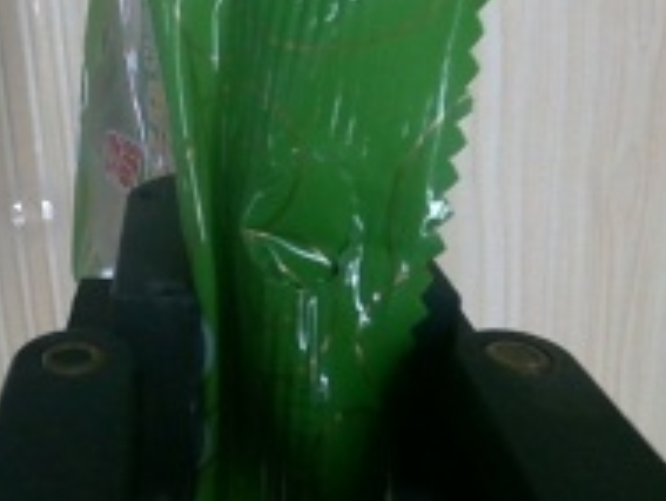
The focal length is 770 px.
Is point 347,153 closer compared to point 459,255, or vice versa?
point 347,153

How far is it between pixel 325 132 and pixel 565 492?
0.034 m

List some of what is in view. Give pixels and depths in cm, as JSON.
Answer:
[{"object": "packet", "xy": [311, 86], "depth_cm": 6.8}]

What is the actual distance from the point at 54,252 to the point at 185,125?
20.0 cm

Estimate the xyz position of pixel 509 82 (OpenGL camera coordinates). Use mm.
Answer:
(66, 65, -307)

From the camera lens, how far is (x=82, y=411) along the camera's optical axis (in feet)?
0.206

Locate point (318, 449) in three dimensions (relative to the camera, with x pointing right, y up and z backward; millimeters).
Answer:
(-2, -20, -79)

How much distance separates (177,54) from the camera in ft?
0.228

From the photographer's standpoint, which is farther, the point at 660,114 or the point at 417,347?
the point at 660,114

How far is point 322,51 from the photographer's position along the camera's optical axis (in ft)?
0.222

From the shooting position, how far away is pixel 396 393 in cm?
8.1

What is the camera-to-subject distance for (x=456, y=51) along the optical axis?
70 mm

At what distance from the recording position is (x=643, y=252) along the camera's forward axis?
1.181ft

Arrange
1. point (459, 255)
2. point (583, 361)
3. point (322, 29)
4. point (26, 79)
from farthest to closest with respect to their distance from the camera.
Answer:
point (583, 361) → point (459, 255) → point (26, 79) → point (322, 29)

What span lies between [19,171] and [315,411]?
0.646 ft

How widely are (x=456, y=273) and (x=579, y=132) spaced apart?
7.5cm

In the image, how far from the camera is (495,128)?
31.1 centimetres

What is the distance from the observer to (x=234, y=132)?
7.1 cm
